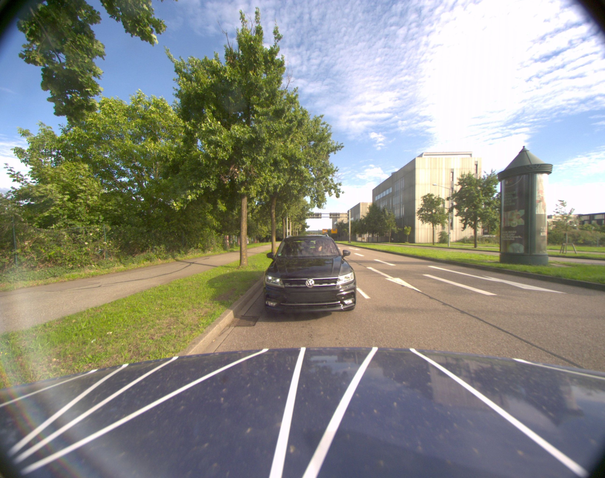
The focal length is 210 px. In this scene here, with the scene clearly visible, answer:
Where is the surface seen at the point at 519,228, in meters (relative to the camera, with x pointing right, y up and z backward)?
(9.53, 0.55, -9.39)

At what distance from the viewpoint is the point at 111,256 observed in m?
8.98

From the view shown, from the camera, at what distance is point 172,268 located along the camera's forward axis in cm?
1070

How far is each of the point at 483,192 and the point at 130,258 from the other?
39.1m

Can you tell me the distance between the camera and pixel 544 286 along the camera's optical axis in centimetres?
663

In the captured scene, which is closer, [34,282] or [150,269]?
[34,282]

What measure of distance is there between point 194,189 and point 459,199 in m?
34.1

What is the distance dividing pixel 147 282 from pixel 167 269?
2.90 m

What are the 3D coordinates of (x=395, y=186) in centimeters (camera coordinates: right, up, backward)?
(3096, 1849, -7159)

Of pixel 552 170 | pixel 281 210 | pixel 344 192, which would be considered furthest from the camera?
pixel 281 210

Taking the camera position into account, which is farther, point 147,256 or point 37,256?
point 147,256

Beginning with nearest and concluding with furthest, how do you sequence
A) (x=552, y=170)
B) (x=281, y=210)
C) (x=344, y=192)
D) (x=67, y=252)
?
(x=67, y=252), (x=552, y=170), (x=344, y=192), (x=281, y=210)

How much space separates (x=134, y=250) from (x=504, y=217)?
17.8 meters

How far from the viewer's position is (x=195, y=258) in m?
14.7

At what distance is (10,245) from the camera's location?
19.2ft

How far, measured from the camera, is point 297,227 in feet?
203

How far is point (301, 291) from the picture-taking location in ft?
11.7

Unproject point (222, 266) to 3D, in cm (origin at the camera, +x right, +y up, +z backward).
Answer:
(-458, -140, -1200)

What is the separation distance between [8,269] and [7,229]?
1097mm

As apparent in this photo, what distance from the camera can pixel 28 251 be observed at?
6333 millimetres

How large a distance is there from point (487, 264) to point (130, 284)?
573 inches

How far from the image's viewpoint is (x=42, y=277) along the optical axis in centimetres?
641

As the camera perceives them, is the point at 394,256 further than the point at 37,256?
Yes
